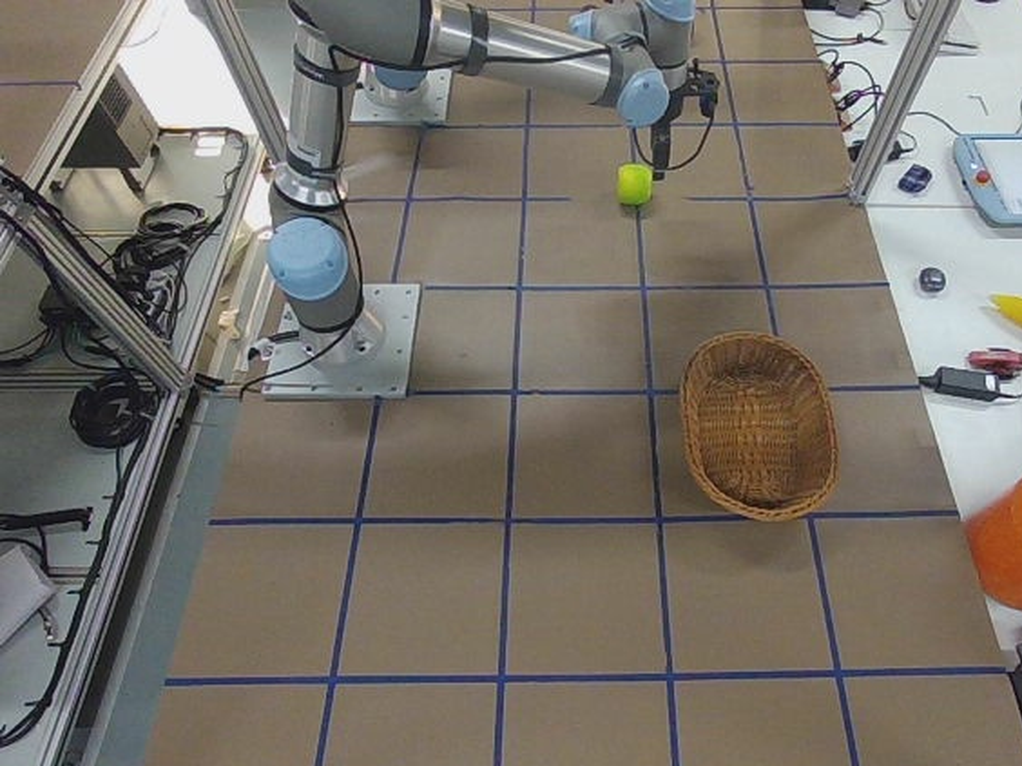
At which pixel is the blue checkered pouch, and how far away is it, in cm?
(915, 178), 152.9 cm
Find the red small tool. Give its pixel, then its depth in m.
(999, 361), 1.273 m
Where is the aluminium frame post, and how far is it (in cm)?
(930, 37), 109.8 cm
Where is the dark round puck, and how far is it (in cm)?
(930, 279), 138.7 cm
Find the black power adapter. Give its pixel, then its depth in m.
(959, 381), 1.257 m
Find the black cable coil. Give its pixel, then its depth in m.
(113, 411), 1.970 m
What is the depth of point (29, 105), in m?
1.540
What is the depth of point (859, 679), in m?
0.939
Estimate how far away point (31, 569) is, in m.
1.639
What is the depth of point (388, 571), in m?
1.027
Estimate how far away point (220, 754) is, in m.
0.901
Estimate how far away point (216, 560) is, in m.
1.032
